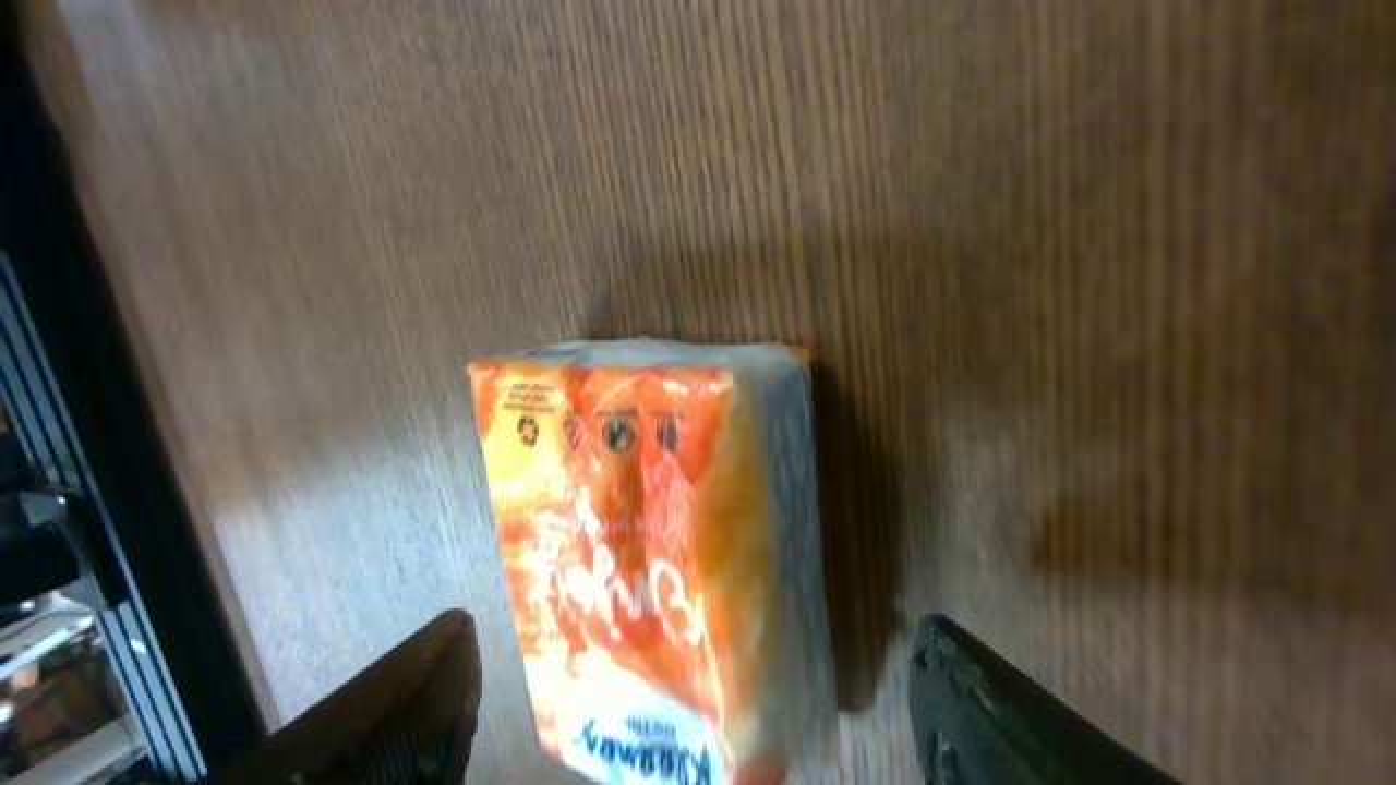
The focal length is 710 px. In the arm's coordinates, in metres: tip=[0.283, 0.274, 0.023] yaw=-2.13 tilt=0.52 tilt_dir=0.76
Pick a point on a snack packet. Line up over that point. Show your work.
Snack packet: at (646, 435)
Where the gripper would land: (692, 646)
Error right in the image ~ -0.008 m
Error up in the image ~ 0.028 m
Image right, in the arm's axes = (cos(yaw), sin(yaw)) = (cos(-2.13), sin(-2.13)) = (-0.531, -0.848)
Image up, in the arm's axes = (-sin(yaw), cos(yaw)) = (0.848, -0.531)
Move = error right * image right + error up * image up = -0.008 * (-0.531, -0.848) + 0.028 * (0.848, -0.531) = (0.028, -0.008) m
Goal = tip + move = (0.283, 0.274) + (0.028, -0.008) = (0.311, 0.266) m
Length of the move = sqrt(0.028**2 + (-0.008)**2) = 0.029 m
Lined up to begin with (within 0.02 m)? 0.029 >= 0.02, so no
